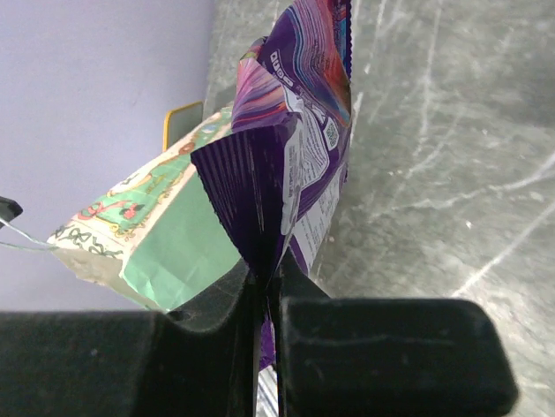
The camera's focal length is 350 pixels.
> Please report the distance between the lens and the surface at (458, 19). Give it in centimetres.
28.0 cm
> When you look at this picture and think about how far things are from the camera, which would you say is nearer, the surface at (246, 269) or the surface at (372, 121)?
The surface at (246, 269)
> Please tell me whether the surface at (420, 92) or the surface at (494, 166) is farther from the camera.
The surface at (420, 92)
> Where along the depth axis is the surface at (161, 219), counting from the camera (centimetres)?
33.4 cm
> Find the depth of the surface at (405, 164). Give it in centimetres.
33.3 cm
